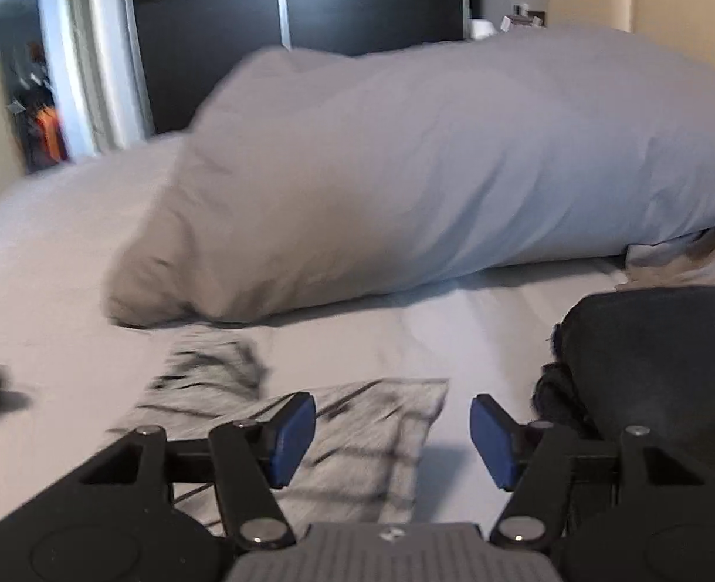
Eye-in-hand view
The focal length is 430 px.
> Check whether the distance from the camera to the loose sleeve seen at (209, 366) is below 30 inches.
yes
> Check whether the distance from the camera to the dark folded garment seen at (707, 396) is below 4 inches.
no
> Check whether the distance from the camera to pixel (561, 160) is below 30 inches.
yes
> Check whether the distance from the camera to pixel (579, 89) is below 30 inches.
yes
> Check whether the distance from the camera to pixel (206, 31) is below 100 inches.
yes
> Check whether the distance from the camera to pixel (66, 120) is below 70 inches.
no
